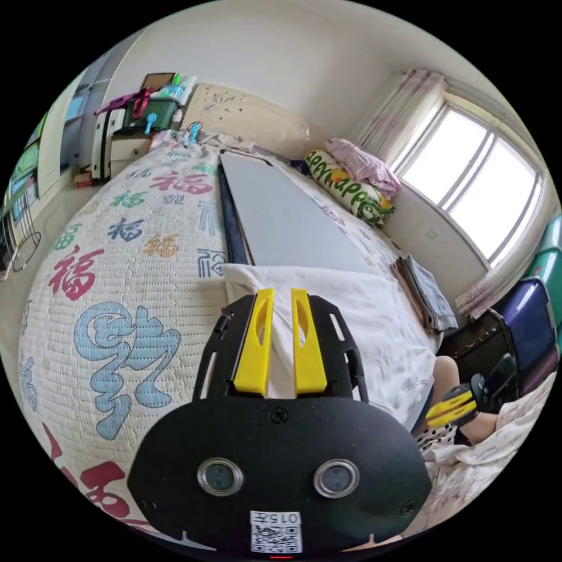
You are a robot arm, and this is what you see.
Operator: Please report the distance between the lens and the point at (371,284).
Robot: 0.55 meters
Operator: Which of the point at (309,169) and the point at (266,236) is the camera farther from?
Robot: The point at (309,169)
Operator: Is the point at (156,408) farther from the camera than the point at (251,248), or is it the other way around?
Robot: The point at (251,248)
Operator: what is distance of the point at (171,371) to the camera
Robot: 0.20 meters
Operator: Depth of the point at (386,237) from the viewer?
Robot: 1.66 meters
